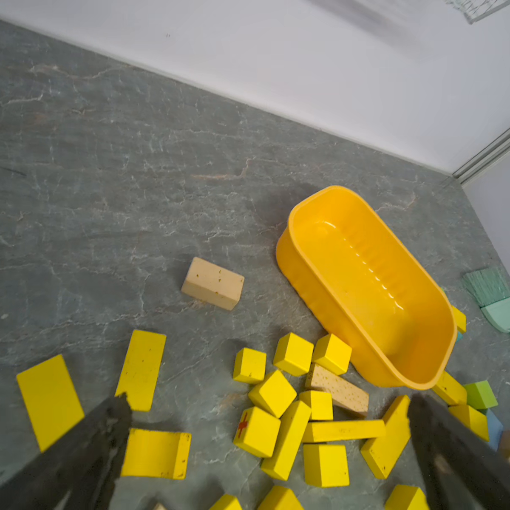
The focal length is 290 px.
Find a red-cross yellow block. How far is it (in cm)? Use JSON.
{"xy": [258, 427], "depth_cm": 25.4}
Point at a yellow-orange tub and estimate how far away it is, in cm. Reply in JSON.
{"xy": [369, 291], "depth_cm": 42.4}
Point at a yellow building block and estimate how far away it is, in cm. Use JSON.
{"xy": [145, 351], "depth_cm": 25.9}
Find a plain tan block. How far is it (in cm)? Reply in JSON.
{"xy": [213, 284], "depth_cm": 30.1}
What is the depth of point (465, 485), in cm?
7.0
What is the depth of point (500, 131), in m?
0.702
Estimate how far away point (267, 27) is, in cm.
45.8
